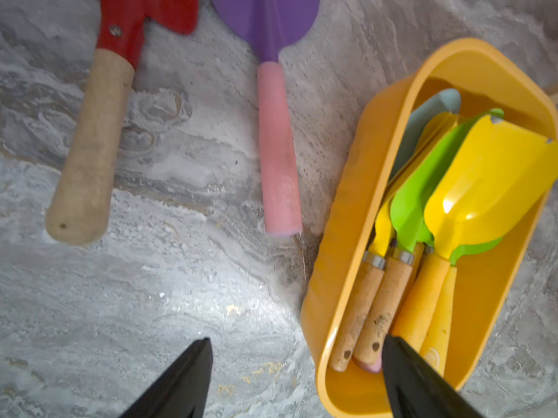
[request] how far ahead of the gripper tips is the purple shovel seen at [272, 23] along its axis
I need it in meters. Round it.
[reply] 0.12
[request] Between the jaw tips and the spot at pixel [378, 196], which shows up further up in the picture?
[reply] the spot at pixel [378, 196]
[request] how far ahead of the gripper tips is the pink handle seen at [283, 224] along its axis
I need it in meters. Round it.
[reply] 0.07
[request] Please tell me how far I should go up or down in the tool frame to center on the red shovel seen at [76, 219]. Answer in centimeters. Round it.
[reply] 4 up
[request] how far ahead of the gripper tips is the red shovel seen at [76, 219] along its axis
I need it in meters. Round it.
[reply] 0.03
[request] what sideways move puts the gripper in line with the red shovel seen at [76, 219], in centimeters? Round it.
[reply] 10 to the left
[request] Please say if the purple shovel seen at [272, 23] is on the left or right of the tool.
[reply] left
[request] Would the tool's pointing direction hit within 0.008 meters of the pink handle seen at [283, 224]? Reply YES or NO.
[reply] NO
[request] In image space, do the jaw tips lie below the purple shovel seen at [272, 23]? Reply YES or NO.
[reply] YES
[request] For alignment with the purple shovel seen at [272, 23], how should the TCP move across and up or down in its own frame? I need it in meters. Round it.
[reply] 0.02 to the left, 0.12 up
